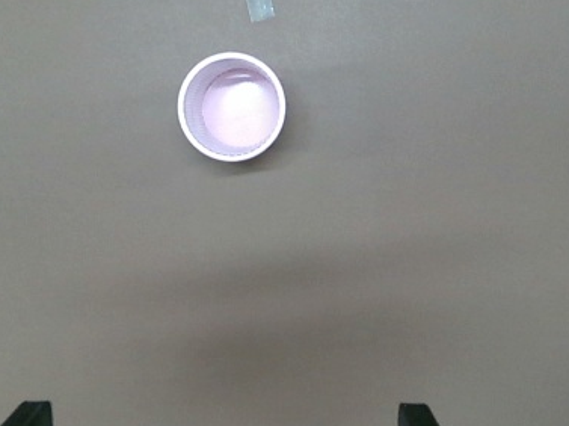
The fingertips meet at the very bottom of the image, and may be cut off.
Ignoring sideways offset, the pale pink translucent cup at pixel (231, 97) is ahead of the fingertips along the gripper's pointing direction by 42 cm.
